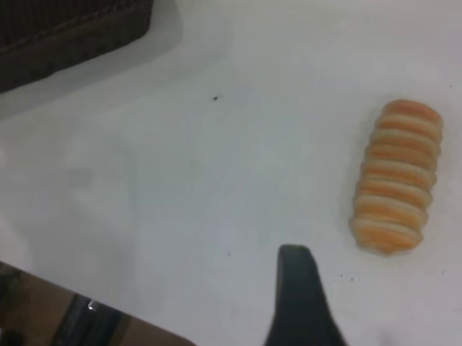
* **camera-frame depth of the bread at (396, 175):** 43.5 cm
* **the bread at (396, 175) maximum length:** 14.6 cm
